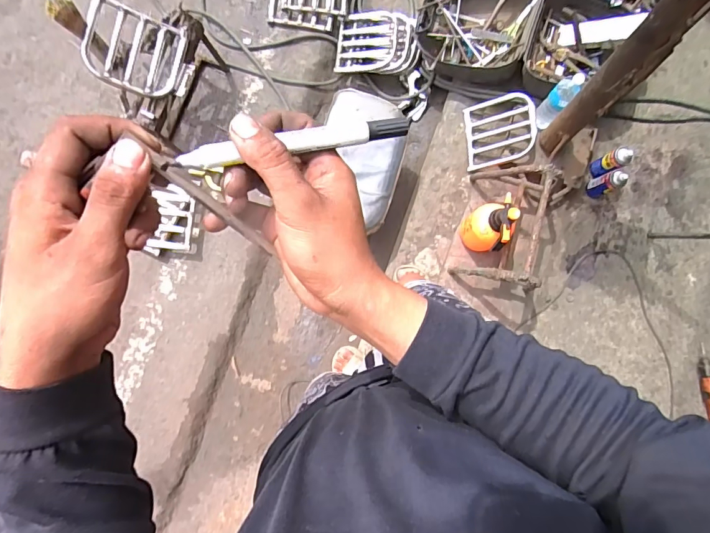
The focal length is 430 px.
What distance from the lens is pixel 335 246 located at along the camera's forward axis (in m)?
0.27

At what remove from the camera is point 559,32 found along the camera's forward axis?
1482mm

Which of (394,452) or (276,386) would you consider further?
(276,386)

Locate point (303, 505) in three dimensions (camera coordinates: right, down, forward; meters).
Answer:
(-0.032, 0.152, 0.274)

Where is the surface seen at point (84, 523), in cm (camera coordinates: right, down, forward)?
(-16.8, 16.1, 28.2)

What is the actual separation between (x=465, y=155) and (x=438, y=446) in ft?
4.48

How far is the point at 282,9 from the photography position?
164.0cm

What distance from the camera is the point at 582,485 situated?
0.28 metres

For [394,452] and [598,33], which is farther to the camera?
[598,33]

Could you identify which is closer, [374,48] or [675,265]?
[675,265]

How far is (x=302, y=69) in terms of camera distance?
165.3 cm

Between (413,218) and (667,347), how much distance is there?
100.0 cm

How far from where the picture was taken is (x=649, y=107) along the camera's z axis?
149.5 cm

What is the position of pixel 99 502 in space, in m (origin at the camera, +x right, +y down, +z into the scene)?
(-0.163, 0.152, 0.288)

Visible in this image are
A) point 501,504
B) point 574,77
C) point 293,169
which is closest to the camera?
point 501,504

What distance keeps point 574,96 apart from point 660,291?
2.508ft

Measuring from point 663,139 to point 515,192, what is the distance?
0.62 m

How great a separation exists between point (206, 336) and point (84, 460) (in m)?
1.31

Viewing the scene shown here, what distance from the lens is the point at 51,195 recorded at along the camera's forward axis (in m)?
0.24

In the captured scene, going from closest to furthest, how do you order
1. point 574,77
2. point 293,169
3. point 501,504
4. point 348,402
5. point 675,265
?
point 501,504
point 293,169
point 348,402
point 574,77
point 675,265

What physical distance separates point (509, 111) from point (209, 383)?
56.21 inches

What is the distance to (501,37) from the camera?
1499 millimetres

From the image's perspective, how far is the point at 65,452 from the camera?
0.27 m
